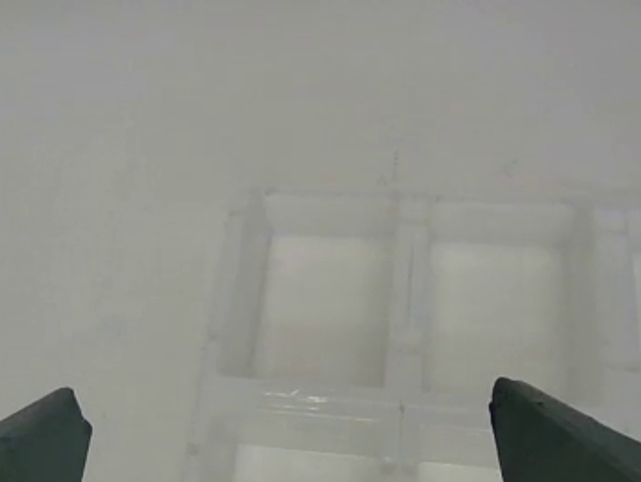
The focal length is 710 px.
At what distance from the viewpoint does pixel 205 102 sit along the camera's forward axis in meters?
0.624

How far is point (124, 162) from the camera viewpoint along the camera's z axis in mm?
596

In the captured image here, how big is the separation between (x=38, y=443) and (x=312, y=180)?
465 mm

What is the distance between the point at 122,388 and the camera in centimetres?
49.0

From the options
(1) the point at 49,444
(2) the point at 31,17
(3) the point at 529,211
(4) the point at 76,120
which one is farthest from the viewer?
(2) the point at 31,17

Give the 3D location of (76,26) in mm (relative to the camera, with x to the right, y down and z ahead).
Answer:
(-233, -204, 688)

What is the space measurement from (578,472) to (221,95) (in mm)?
560

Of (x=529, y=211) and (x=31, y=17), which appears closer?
(x=529, y=211)

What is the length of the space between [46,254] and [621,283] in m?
0.417

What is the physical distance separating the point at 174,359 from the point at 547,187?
1.013ft

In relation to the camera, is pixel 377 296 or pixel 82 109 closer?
pixel 377 296

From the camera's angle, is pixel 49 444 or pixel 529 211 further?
pixel 529 211

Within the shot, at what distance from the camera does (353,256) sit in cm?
52.7

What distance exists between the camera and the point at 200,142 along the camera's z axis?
60.1 centimetres

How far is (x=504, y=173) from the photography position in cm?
56.1

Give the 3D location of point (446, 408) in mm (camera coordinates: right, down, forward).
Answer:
(70, 93, 389)

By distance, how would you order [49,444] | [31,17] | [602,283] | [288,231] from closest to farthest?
[49,444] → [602,283] → [288,231] → [31,17]

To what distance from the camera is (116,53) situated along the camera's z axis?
26.15 inches

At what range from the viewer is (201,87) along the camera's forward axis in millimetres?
633

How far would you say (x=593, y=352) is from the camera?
0.402 metres

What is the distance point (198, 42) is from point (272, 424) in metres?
0.386

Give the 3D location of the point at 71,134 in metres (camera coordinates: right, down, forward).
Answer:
(-0.216, -0.091, 0.616)

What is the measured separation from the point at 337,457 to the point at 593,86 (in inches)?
14.59
